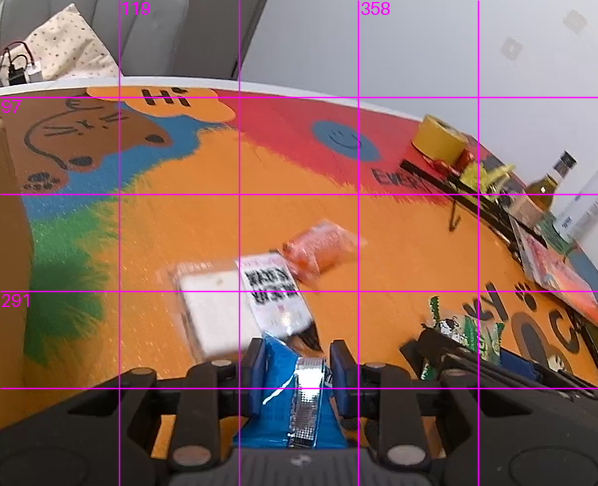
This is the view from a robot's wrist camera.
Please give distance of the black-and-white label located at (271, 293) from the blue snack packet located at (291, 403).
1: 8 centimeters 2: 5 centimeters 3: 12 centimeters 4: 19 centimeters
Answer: 1
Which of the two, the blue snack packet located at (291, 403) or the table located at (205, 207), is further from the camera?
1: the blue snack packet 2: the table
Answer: 2
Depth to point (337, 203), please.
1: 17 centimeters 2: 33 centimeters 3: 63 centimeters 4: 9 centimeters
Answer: 2
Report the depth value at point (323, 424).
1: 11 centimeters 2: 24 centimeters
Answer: 1
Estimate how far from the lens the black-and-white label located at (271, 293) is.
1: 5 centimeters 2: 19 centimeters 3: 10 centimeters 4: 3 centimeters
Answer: 2
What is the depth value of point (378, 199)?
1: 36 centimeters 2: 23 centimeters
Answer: 1
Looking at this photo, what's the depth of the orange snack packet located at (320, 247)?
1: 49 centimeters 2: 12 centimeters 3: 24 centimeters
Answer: 3
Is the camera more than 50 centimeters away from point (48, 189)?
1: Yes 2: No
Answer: 2
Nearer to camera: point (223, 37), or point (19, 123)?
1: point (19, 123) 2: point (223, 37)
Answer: 1
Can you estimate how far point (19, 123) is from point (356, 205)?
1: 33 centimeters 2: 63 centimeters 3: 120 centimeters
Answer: 1
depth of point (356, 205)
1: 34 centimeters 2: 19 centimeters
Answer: 1
